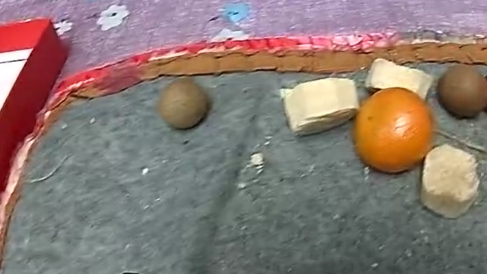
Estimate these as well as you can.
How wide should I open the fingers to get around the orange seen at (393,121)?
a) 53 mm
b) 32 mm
b) 32 mm
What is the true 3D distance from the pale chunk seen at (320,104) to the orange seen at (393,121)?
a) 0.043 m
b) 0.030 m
b) 0.030 m
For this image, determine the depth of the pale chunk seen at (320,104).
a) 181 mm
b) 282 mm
a) 181 mm
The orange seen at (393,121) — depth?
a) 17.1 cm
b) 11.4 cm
a) 17.1 cm
